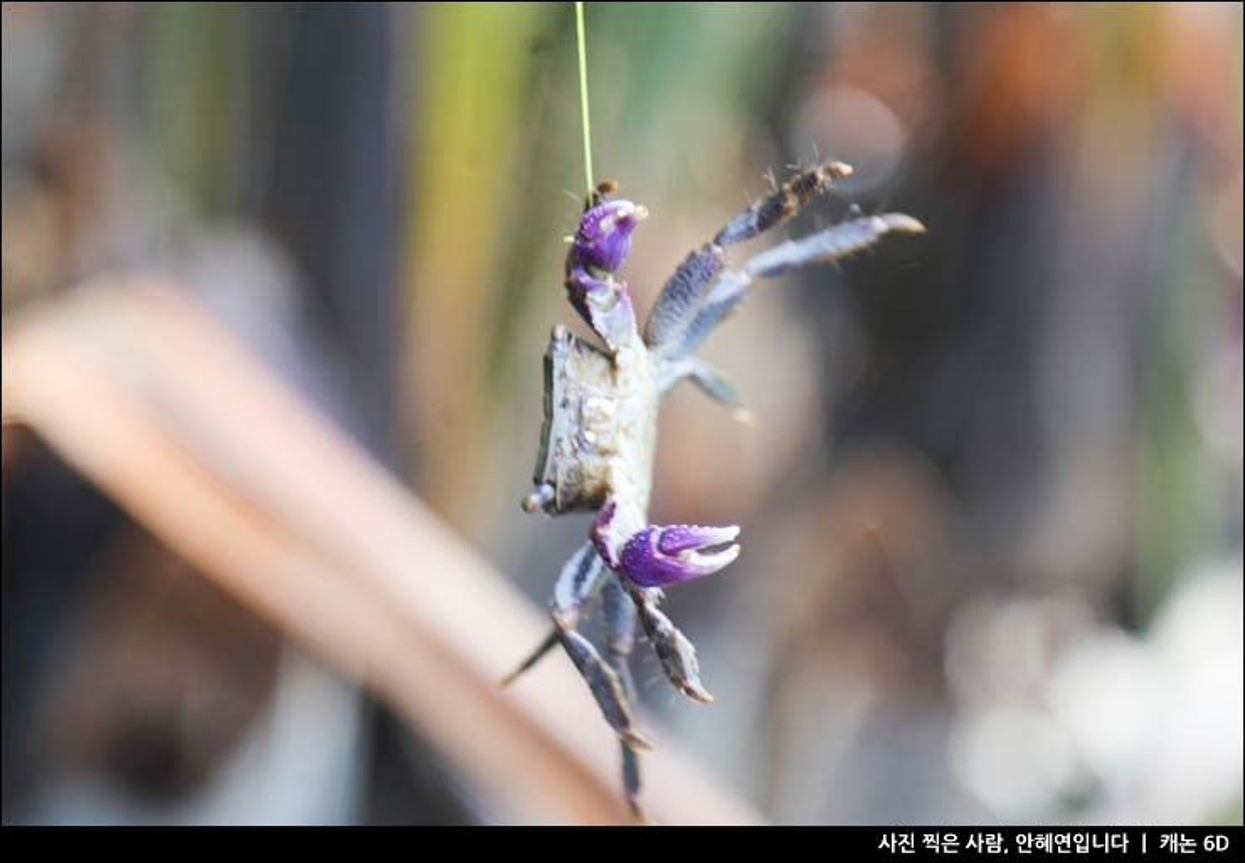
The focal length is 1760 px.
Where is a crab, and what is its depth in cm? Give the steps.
Position in the image: (626, 429)
Opposite edges: (631, 808), (793, 177)
Apparent size = √((793 − 631)² + (808 − 177)²) = 651 px
Physical size ≈ 7.8 cm
Distance = focal length × physical size ÷ apparent size = 1760 × 7.8 ÷ 651 = 21.1 cm
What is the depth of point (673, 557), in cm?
19.4
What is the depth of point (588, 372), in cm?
20.8
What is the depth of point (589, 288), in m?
0.211
